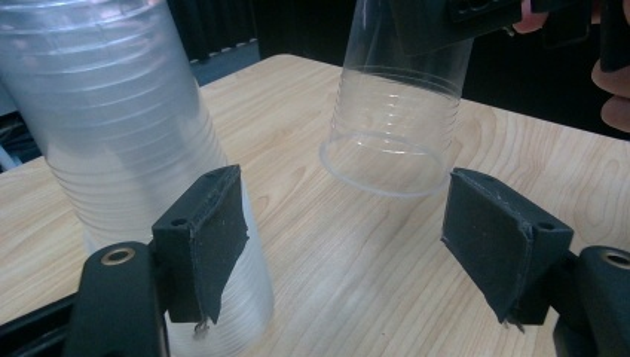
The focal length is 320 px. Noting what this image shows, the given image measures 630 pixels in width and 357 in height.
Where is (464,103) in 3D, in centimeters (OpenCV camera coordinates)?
(18.6, -9.4, 40.0)

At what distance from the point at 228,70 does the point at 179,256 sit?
2.21m

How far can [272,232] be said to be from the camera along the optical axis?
9.99 inches

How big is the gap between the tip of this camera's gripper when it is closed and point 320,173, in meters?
0.20

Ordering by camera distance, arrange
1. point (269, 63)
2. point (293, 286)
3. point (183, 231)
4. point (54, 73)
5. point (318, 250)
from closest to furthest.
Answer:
point (183, 231) < point (54, 73) < point (293, 286) < point (318, 250) < point (269, 63)

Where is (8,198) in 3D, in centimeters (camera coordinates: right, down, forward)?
(-29.4, 1.9, 30.7)

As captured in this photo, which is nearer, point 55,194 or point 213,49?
point 55,194

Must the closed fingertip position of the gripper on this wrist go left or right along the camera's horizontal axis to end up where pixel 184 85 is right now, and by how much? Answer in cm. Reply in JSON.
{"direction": "left", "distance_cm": 5.5}

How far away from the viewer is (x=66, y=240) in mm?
260

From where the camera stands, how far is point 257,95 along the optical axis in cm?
44.2

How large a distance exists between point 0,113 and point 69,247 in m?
1.47

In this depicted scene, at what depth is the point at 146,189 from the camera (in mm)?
110

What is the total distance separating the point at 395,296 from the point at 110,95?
188mm

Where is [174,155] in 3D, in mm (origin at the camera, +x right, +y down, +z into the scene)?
(-49, -8, 111)

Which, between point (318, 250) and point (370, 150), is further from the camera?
point (318, 250)

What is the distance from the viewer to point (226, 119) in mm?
397

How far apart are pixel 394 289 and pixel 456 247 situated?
12.4 centimetres

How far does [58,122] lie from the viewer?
9.6 cm

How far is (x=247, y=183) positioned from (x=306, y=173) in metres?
0.06

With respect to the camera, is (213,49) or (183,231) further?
(213,49)

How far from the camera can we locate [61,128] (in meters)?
0.10

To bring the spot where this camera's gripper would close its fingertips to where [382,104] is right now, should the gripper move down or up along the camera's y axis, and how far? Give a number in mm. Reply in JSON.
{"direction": "up", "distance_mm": 38}

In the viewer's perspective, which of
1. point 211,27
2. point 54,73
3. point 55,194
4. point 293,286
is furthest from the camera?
point 211,27

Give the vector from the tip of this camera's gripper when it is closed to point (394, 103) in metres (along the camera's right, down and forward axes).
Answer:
(0.023, -0.038, 0.018)

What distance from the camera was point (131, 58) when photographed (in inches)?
3.60

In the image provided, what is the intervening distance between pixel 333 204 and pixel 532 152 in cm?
20.8

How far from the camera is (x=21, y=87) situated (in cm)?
9.2
